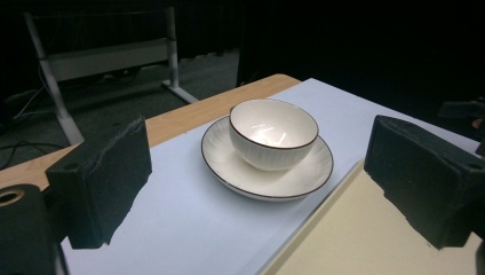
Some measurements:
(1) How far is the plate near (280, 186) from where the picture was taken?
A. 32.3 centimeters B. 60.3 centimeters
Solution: A.
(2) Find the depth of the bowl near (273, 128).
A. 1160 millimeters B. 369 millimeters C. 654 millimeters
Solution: B.
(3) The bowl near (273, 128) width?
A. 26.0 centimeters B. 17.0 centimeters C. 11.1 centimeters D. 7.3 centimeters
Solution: C.
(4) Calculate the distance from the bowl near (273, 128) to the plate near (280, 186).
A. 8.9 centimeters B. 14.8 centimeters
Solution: A.
